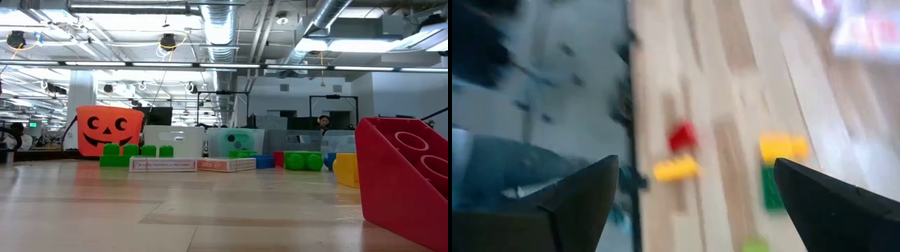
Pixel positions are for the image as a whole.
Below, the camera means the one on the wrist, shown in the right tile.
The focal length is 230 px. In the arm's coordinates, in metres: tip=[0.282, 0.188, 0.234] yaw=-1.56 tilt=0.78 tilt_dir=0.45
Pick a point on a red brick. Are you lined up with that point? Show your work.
Red brick: pixel (682, 134)
Spot straight below the gripper: (751, 191)
Gap right in the picture ≈ -0.099 m
Gap up in the picture ≈ 0.092 m
Picture right, in the arm's axes = (cos(yaw), sin(yaw)) = (cos(-1.56), sin(-1.56)) = (0.011, -1.000)
Picture up, in the arm's axes = (-sin(yaw), cos(yaw)) = (1.000, 0.011)
Move = gap right * picture right + gap up * picture up = -0.099 * (0.011, -1.000) + 0.092 * (1.000, 0.011) = (0.091, 0.100) m
New position = tip + move = (0.282, 0.188) + (0.091, 0.100) = (0.373, 0.288) m
Distance to move = sqrt(0.091^2 + 0.100^2) = 0.135 m
Lined up (within 0.02 m)? 0.135 >= 0.02, so no
